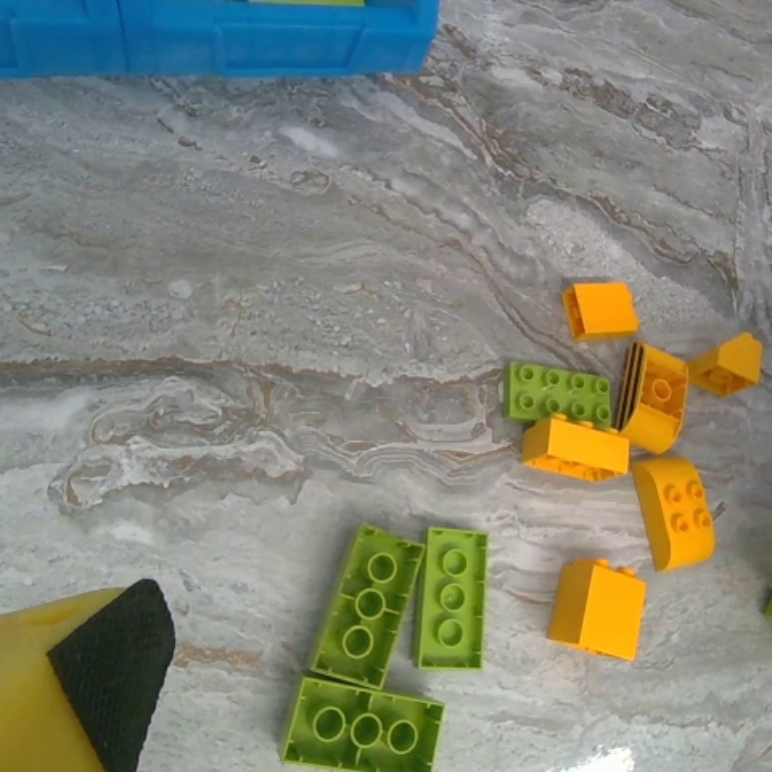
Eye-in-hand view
**What's the along-axis gap between the gripper tips and the blue bin at pixel (172, 36)? Answer in centimetres.**
25.6

**Is the blue bin at pixel (172, 36) on the left or right of the gripper as seen in the photo?**
left

